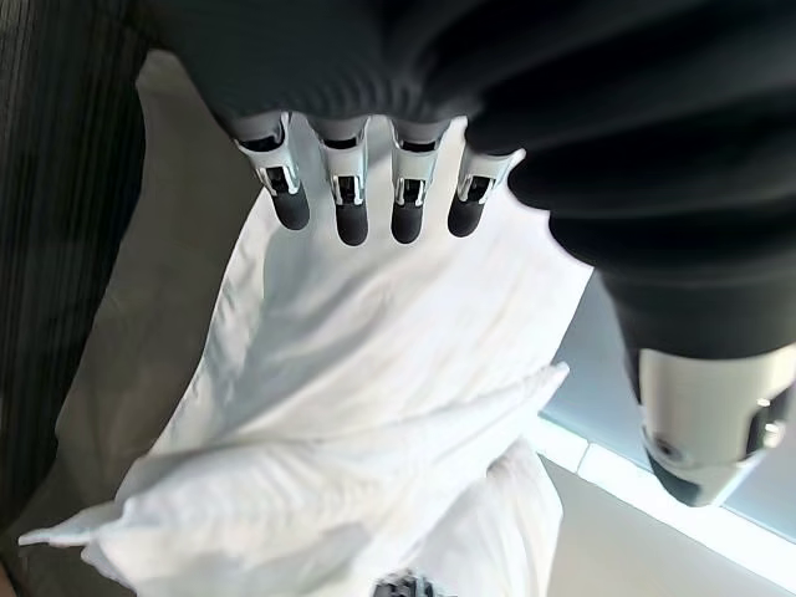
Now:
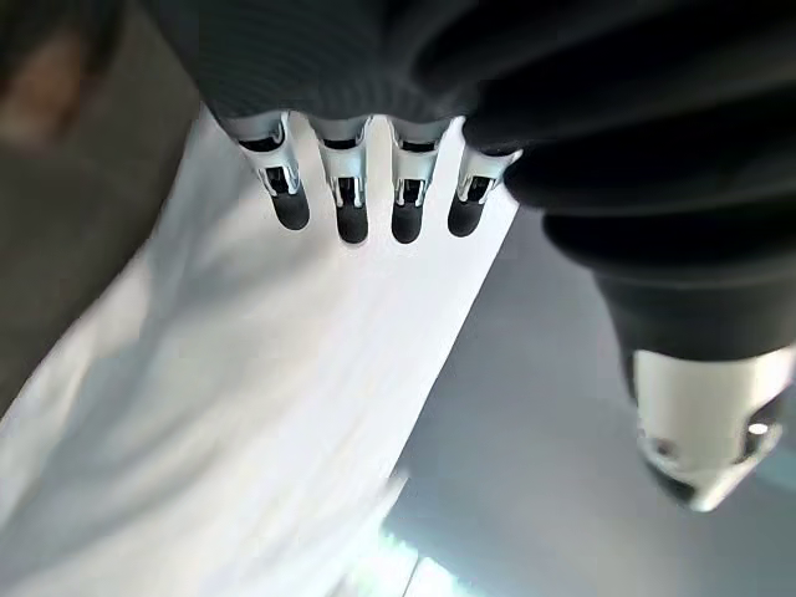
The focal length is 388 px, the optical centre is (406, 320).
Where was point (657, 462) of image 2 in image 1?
on the gripper
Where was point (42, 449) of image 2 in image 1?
[255, 319]
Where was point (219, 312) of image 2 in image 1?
hidden
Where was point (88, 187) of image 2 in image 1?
hidden
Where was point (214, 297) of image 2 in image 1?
hidden
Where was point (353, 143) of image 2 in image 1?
on the gripper
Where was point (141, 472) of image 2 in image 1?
[323, 330]
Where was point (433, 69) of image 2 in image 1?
on the gripper
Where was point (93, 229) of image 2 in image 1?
hidden
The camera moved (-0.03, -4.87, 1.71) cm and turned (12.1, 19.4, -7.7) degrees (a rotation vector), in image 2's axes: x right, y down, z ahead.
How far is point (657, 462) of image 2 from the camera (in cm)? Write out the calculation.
Same point in image 1: it moves with the camera, so can't triangulate
Depth ≈ 11.9 cm
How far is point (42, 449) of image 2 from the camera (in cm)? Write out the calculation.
Same point in image 1: (255, 319)
Lens distortion: small
With the camera's turn undone = (255, 319) rotated by (-12.1, -19.4, 7.7) degrees = (63, 376)
Parallax in y = 376 − 449 = -73 px
Pixels from centre = 376 − 320 = 56 px
Depth = (focal length × move down − pixels from centre × move ahead) / parallax = (388 × (-4.87) − 56 × 1.71) / (-73) = (-1889.56 − 95.76) / (-73) = -1985.32 / (-73) = 27.2 cm
